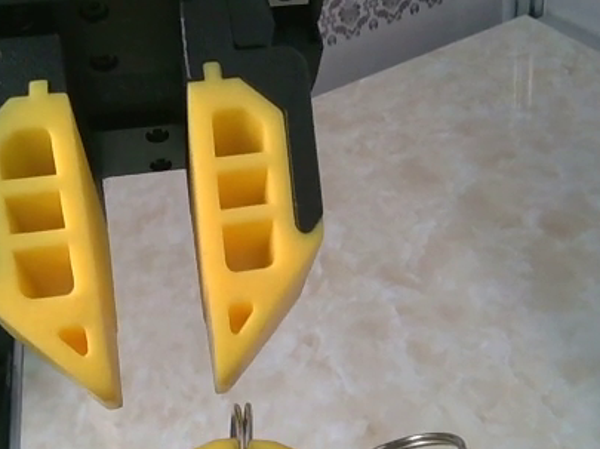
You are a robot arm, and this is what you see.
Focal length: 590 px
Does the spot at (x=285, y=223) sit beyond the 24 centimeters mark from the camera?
No.

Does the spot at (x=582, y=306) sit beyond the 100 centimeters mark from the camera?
No.

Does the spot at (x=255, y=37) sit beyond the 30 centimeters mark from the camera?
No.

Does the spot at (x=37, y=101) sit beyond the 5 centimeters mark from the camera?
Yes.

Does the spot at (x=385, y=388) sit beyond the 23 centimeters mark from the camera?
Yes.

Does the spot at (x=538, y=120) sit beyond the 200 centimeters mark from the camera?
No.

